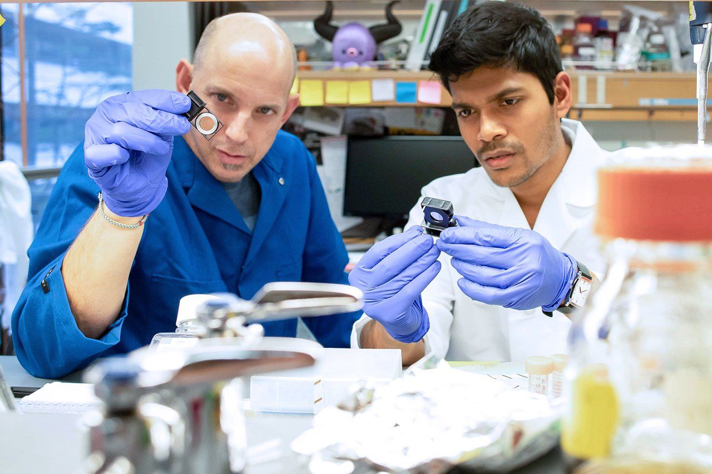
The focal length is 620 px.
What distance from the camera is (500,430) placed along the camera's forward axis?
491mm

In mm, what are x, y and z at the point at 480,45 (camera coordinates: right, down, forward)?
(273, -420, 1366)

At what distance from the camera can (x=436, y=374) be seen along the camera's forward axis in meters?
0.65

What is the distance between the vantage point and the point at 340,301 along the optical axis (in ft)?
1.25

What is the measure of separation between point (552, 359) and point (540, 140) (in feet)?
2.52

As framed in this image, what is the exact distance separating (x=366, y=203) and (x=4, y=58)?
7.22 feet

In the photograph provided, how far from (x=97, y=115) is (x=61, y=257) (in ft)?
0.90

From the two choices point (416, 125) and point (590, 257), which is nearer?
point (590, 257)

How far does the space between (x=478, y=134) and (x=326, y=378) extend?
2.65ft

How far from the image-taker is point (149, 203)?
3.75ft

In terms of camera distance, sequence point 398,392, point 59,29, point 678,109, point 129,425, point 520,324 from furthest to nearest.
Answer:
point 59,29 > point 678,109 > point 520,324 > point 398,392 > point 129,425

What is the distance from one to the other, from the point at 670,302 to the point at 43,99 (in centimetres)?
389

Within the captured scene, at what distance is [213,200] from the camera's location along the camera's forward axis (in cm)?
145

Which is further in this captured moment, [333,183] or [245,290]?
[333,183]

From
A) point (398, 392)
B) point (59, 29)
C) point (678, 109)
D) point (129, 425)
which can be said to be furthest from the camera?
point (59, 29)

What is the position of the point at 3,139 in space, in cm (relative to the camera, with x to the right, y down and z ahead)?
(-198, -55, 351)

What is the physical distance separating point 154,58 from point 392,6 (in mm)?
1123

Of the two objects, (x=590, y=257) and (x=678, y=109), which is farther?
(x=678, y=109)

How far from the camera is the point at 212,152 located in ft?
4.64

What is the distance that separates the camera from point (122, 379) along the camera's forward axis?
1.10ft

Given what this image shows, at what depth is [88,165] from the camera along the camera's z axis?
3.39 feet

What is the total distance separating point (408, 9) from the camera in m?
3.06

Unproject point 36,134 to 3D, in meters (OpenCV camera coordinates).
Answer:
(-1.87, -0.60, 3.65)
